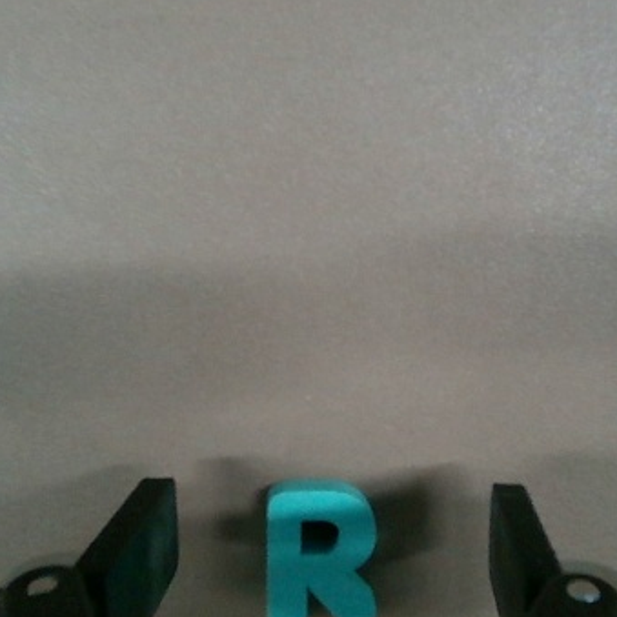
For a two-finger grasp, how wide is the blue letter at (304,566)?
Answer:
2.4 cm
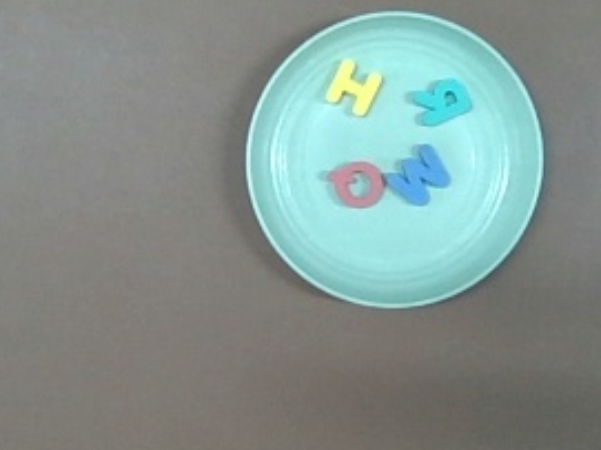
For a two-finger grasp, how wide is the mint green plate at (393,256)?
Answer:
19.9 cm
